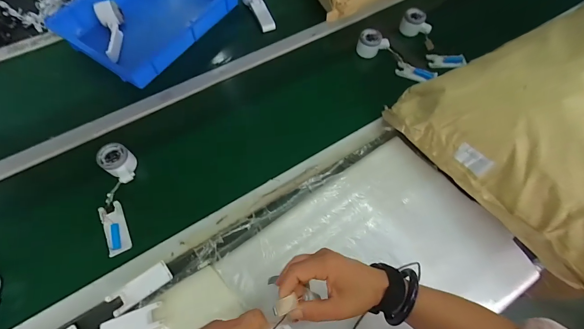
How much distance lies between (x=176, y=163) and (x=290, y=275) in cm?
63.8

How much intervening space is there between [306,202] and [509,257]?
16.94 inches

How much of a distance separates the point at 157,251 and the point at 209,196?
0.994 feet

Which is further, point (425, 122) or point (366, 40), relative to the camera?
point (366, 40)

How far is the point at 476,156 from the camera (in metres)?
0.503

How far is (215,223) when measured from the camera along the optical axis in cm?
56.4

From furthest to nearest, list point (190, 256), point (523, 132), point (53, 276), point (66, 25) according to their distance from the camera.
point (66, 25), point (53, 276), point (190, 256), point (523, 132)

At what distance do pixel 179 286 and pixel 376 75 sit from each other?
64.2 cm

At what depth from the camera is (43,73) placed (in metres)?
0.751

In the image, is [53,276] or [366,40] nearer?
[53,276]

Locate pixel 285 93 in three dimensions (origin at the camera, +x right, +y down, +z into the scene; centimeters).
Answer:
(-1.8, -20.4, 80.7)

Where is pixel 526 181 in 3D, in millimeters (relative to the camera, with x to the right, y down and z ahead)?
(377, 27, 449)

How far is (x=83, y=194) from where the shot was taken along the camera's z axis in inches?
26.72

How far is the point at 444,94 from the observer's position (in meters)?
0.530

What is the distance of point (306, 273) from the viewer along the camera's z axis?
0.307 meters

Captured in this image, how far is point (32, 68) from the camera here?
74.5 cm

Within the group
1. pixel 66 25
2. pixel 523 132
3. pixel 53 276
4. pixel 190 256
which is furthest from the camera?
pixel 66 25

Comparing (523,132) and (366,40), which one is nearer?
(523,132)

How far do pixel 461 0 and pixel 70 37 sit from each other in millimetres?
1412

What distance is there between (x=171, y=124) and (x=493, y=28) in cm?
113.6

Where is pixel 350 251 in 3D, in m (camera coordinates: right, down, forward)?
(0.113, 0.167, 0.542)

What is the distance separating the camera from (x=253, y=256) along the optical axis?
0.541m

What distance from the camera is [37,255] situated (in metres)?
0.600
